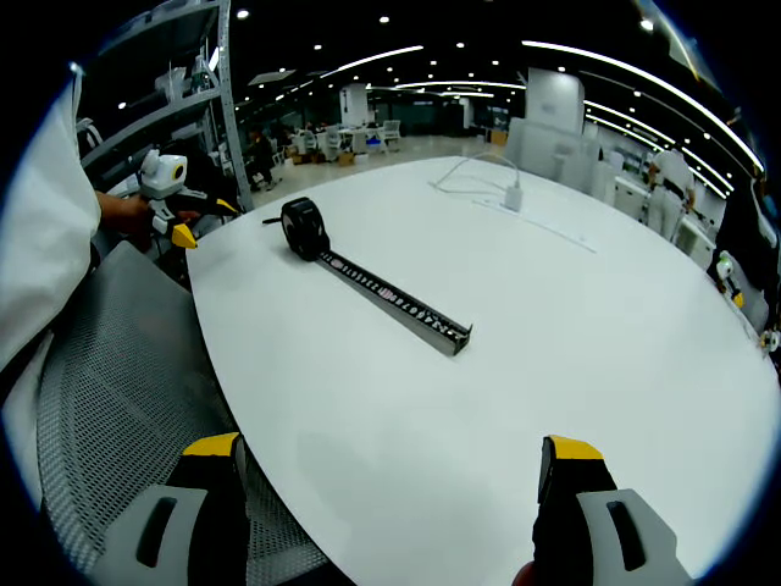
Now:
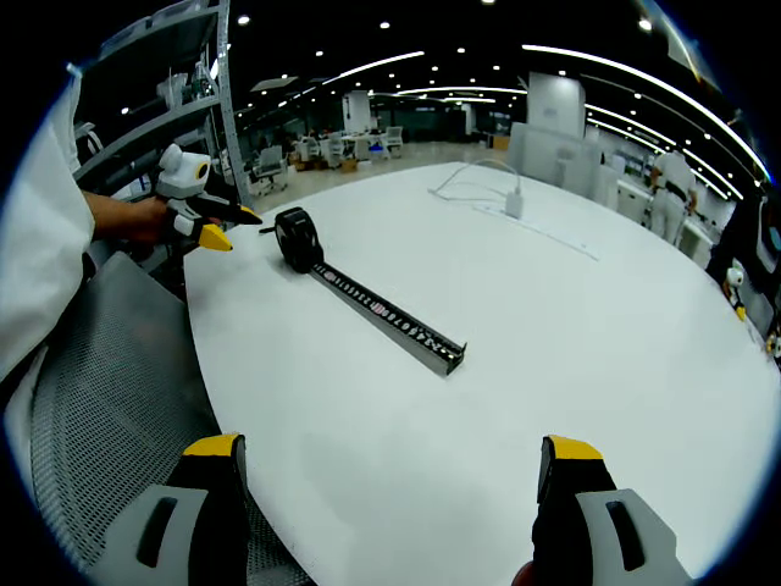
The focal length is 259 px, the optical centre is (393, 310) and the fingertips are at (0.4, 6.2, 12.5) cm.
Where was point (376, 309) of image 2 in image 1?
[384, 294]
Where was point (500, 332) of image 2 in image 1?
[503, 317]
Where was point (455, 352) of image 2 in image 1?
[461, 333]
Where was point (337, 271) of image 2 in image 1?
[344, 259]
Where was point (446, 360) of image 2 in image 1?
[453, 341]
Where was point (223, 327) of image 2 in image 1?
[231, 315]
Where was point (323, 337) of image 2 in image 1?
[333, 321]
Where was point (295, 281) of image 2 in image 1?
[302, 268]
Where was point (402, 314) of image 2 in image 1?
[409, 299]
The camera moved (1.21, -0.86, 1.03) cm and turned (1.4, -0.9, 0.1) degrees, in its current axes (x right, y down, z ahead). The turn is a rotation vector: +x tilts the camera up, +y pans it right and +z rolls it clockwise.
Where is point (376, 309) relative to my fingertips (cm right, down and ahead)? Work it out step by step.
Same point in image 1: (384, 294)
Lens distortion: small
With the camera's turn undone = (384, 294) rotated by (-1.4, 0.9, -0.1) degrees = (388, 300)
Parallax in x = 388 - 376 = 12 px
Pixels from centre = 388 - 393 = -5 px
Depth = (focal length * move right - pixels from centre * move ahead) / parallax = (259 * 1.21 - (-5) * 1.03) / 12 = (313.39 - (-5.15)) / 12 = 318.54 / 12 = 26.5 cm
Right of the camera = (x - centre x) * depth / focal length = (376 - 393) * 26.5 / 259 = -1.7 cm
Down from the camera = (y - centre y) * depth / focal length = (309 - 310) * 26.5 / 259 = -0.1 cm
From the fingertips = (right, down, depth) - fingertips = (-1.7, -0.1, 26.5) - (0.4, 6.2, 12.5) = (-2.1, -6.3, 14.0) cm
Between the fingers? no
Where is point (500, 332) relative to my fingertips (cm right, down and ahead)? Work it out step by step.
Same point in image 1: (503, 317)
Lens distortion: small
With the camera's turn undone = (503, 317) rotated by (-1.4, 0.9, -0.1) degrees = (508, 323)
Parallax in y = 323 - 332 = -9 px, too small to triangulate
Estimated depth ≈ 24.9 cm
Right of the camera ≈ 11.0 cm
Down from the camera ≈ 2.3 cm
From the fingertips = (right, down, depth) - fingertips = (11.0, 2.3, 24.9) - (0.4, 6.2, 12.5) = (10.6, -3.9, 12.4) cm
Between the fingers? no
